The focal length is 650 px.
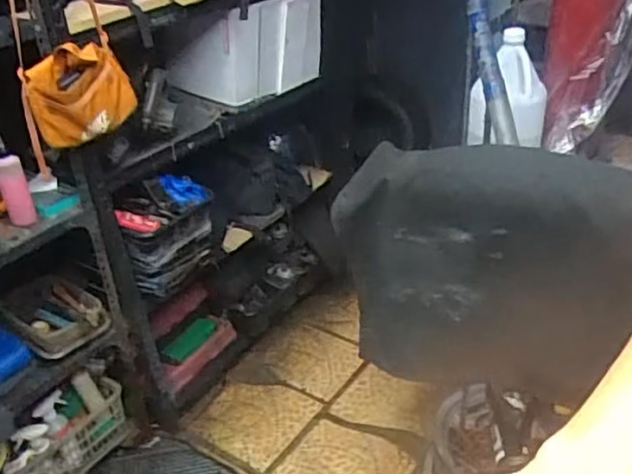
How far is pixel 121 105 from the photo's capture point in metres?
1.300

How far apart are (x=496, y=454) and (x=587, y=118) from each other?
69.3 centimetres

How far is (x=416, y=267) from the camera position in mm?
857

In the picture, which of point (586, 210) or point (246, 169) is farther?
point (246, 169)

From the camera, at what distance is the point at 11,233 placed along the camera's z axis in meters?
1.315

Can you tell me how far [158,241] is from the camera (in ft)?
4.924

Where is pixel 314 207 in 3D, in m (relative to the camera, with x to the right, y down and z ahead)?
(-0.006, -0.094, 2.043)

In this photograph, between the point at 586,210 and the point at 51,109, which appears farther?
the point at 51,109

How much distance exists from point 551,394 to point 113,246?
1.012 metres

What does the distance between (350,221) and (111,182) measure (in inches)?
31.68

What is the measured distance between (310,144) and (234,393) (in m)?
0.813

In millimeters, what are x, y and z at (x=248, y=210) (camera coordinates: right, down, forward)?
(-199, -78, 1902)

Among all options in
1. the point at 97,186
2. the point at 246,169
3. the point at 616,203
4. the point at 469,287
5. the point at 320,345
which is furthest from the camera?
the point at 320,345

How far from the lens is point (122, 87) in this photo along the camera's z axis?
129.3 centimetres

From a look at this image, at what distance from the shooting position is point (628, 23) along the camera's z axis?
119.5cm

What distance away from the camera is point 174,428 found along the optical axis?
1816 mm

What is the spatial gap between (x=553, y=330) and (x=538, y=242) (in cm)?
13.3

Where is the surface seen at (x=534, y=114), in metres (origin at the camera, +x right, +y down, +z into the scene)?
(0.432, -0.242, 1.312)

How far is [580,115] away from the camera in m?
1.299

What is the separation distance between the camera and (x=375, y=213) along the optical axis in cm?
83.8

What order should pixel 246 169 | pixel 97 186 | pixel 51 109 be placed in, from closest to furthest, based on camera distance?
pixel 51 109 < pixel 97 186 < pixel 246 169

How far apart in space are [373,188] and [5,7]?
878mm
